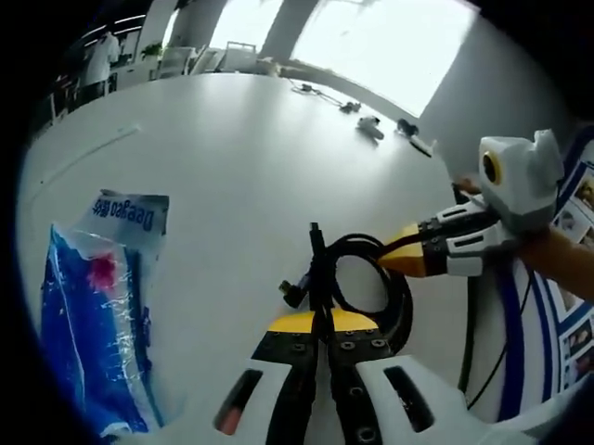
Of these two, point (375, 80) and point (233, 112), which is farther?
point (375, 80)

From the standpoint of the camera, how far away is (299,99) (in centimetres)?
59.4

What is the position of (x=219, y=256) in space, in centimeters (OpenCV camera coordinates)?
(-7.7, 2.2, 14.0)

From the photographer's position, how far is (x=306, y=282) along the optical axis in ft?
0.432

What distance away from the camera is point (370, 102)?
5.578ft

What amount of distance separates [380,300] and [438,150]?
1.526 metres

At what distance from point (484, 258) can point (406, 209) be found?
0.211 m

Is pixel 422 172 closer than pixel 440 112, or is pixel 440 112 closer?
pixel 422 172

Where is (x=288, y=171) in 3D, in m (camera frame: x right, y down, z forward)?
(-0.038, -0.076, 0.253)

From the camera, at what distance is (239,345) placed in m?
0.104

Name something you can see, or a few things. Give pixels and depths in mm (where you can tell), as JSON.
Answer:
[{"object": "white table", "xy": [213, 176], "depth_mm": 194}, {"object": "coiled black cable", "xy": [367, 278]}, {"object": "blue plastic packet", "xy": [93, 324]}, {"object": "printed board", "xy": [580, 315]}, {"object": "thin cable", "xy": [318, 94]}]

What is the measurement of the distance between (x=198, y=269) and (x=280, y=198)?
116 millimetres

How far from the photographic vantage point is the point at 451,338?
0.166 m

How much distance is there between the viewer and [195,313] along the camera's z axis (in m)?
0.105

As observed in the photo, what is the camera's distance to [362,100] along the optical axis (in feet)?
5.686

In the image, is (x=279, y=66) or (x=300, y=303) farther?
(x=279, y=66)

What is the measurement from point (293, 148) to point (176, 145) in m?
0.186

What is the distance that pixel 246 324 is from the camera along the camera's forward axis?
0.116 m
